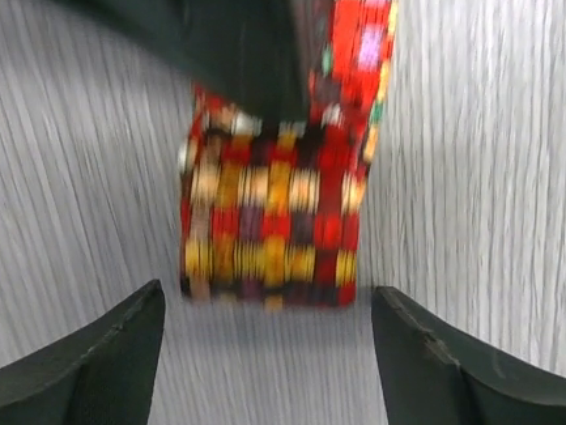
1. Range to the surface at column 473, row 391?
The surface at column 473, row 391 sits about 7.6 centimetres away.
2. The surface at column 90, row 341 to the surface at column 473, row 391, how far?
approx 6.9 centimetres
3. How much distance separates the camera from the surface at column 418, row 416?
10.3 centimetres or so.
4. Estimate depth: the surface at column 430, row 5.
About 12.7 centimetres.
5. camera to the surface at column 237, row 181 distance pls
Looks like 10.9 centimetres.
